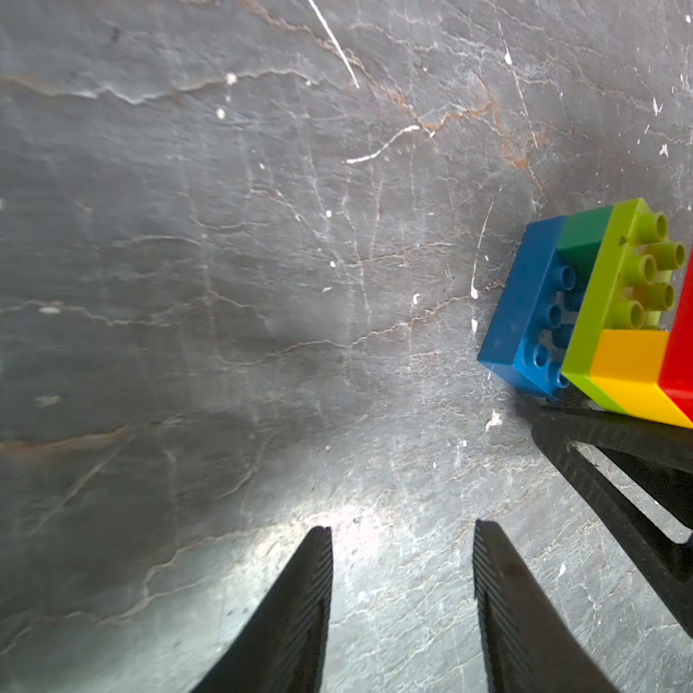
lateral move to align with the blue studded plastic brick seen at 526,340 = right 4.7 centimeters
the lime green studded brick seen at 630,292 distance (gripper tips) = 10.7 centimeters
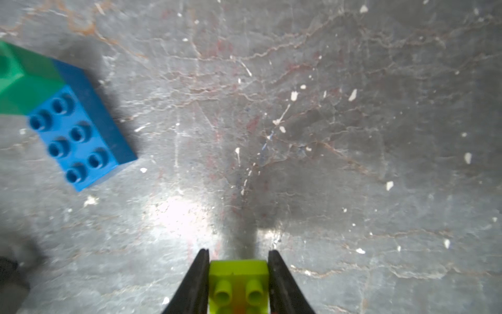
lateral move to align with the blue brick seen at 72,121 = left 9.5 centimeters
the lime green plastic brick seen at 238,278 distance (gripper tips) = 1.5 centimeters
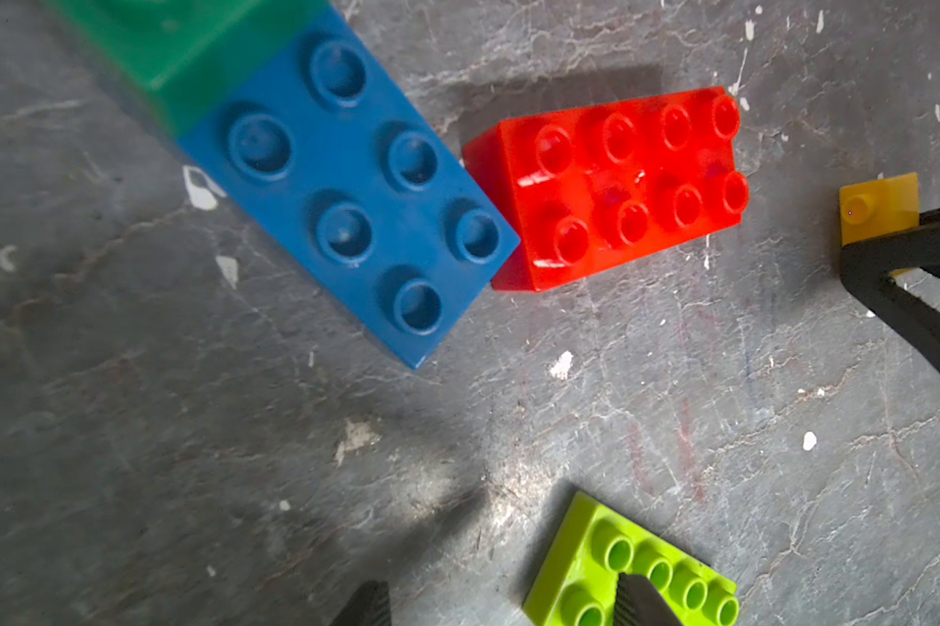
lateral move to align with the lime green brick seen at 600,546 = right 2.4 centimeters
